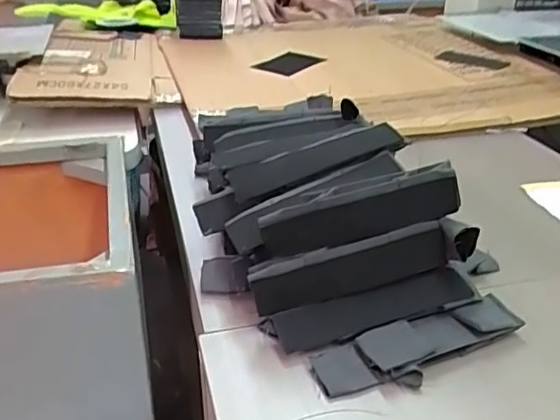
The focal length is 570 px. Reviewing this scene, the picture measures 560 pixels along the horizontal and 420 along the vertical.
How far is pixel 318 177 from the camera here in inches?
22.70

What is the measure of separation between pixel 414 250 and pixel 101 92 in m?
0.797

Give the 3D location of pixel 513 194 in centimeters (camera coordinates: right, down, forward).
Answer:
(31.8, -2.0, 78.4)

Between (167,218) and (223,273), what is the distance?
990 mm

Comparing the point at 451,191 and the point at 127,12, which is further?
the point at 127,12

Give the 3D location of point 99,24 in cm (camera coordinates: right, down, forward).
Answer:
(-50.4, -51.7, 158.4)

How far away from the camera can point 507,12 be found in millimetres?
1443

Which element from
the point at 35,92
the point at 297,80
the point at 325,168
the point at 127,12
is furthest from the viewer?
the point at 127,12

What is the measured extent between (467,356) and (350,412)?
12.4cm

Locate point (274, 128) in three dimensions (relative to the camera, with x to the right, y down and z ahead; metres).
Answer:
(-0.008, -0.102, 0.715)

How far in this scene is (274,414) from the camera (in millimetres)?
442

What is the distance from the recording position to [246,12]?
1526 mm

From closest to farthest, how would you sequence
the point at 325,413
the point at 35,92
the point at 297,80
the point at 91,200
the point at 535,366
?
the point at 325,413 < the point at 535,366 < the point at 91,200 < the point at 35,92 < the point at 297,80

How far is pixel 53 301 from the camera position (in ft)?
1.990

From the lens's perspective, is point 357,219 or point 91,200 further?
point 91,200

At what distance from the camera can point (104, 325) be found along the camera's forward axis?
2.038ft

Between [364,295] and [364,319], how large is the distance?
0.93 inches

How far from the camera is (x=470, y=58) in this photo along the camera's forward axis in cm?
122.9

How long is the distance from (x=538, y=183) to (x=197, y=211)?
48.5cm

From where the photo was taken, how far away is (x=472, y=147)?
90.7cm

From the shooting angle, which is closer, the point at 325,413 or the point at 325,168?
the point at 325,413

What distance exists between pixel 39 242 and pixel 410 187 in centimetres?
73.5

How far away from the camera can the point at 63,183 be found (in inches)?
37.61
